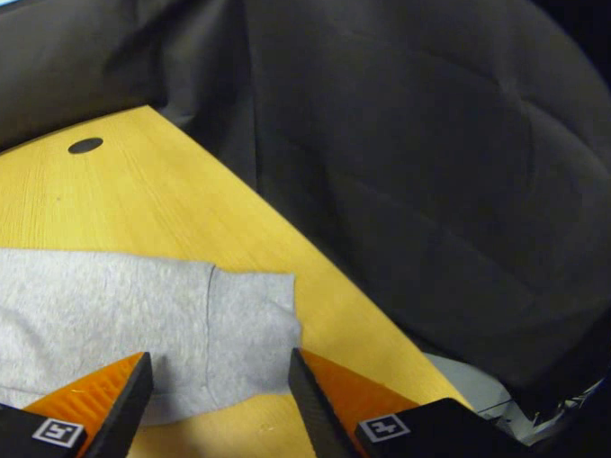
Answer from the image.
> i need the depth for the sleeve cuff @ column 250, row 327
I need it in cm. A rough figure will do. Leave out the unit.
16
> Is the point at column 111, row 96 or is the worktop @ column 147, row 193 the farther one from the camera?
point at column 111, row 96
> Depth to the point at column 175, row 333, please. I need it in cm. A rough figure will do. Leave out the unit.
15
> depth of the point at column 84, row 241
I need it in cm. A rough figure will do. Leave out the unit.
19
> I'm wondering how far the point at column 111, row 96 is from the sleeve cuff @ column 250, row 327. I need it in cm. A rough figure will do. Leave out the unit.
51
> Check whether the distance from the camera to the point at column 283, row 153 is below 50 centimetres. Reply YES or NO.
NO
